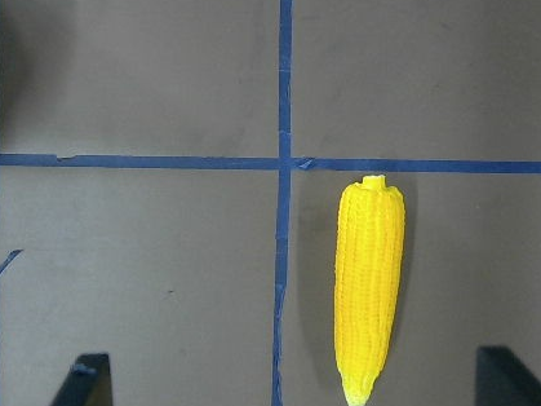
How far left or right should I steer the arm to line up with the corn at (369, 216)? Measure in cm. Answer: right 7.9
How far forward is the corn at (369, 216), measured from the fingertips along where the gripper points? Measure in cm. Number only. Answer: 29.2
